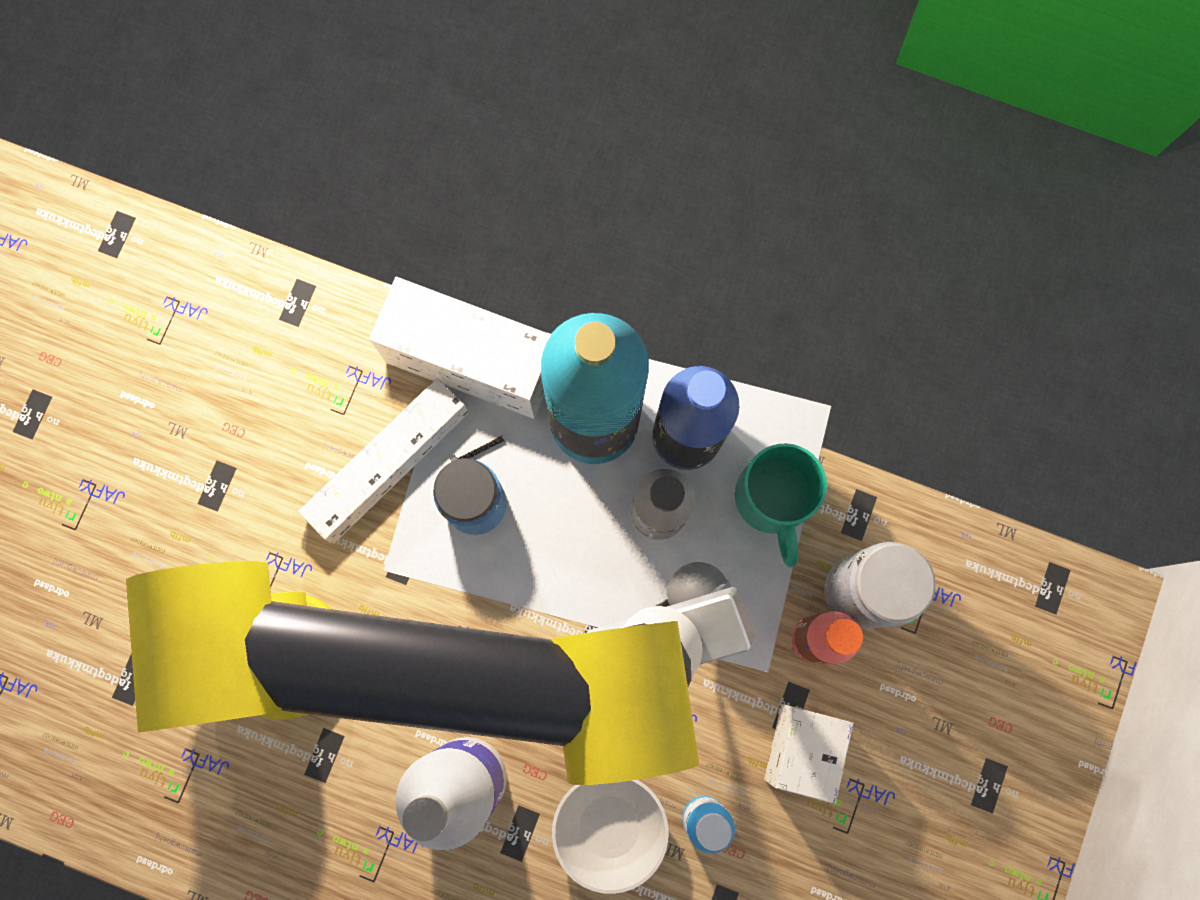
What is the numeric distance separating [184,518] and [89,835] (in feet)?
1.007

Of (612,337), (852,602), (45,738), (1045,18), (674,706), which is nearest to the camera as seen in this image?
(674,706)

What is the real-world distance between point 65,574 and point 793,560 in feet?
2.293

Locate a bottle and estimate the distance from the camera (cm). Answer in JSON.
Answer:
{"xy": [694, 417], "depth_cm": 104.2}

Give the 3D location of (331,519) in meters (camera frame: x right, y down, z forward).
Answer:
(-0.253, 0.065, 1.167)

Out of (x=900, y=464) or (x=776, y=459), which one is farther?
(x=900, y=464)

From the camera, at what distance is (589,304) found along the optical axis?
7.107 ft

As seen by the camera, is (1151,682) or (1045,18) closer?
(1151,682)

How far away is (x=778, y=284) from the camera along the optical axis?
2174 mm

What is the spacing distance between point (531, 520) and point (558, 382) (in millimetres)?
267

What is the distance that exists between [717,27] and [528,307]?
24.65 inches

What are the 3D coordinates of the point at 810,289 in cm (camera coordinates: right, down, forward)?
(36.9, -28.1, 217.3)

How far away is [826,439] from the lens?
212.9 cm

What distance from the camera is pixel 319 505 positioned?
116.9 cm

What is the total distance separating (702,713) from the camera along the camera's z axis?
3.880 ft

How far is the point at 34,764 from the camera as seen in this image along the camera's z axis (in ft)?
3.843

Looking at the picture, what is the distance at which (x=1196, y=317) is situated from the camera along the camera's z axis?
216.9 centimetres

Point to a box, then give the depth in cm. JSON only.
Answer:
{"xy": [384, 462], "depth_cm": 117.6}

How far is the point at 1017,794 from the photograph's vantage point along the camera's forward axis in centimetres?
117.2
